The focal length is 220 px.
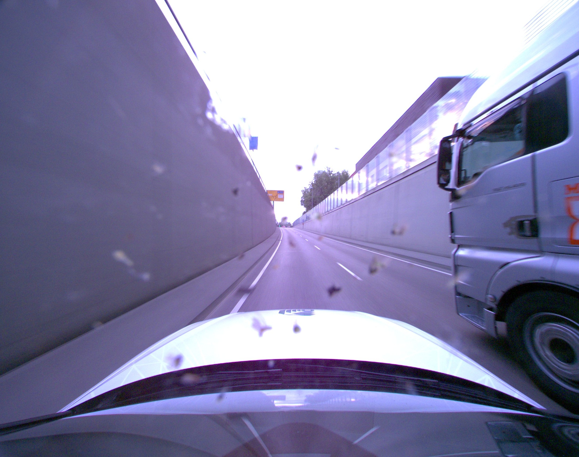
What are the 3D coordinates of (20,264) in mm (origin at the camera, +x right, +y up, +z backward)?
(-2677, -359, -2123)

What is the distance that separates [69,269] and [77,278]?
0.59 ft

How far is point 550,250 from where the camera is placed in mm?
1874

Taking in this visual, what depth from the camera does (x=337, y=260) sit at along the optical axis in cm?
1050

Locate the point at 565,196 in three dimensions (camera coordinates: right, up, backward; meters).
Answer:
(2.22, 0.24, -1.76)

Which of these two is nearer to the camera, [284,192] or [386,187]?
[386,187]

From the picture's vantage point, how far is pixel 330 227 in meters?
36.2

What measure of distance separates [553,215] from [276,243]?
20.1 m

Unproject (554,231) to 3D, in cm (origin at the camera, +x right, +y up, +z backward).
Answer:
(224, -3, -186)

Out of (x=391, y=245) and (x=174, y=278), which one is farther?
(x=391, y=245)

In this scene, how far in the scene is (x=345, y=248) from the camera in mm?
16926

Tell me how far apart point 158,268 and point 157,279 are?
0.66 ft

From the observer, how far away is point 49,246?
93.3 inches

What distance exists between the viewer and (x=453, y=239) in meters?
3.06

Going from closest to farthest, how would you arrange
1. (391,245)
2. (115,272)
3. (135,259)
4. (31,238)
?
(31,238) < (115,272) < (135,259) < (391,245)

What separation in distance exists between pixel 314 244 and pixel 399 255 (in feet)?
32.0

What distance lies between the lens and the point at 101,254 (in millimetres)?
3029

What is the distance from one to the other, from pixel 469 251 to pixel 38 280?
4.91m

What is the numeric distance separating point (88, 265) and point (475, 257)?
4902mm

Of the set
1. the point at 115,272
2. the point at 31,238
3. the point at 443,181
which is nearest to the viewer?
the point at 31,238

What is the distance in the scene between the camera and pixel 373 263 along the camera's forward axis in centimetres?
1024

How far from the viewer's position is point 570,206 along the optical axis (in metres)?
1.75

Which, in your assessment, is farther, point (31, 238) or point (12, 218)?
point (31, 238)
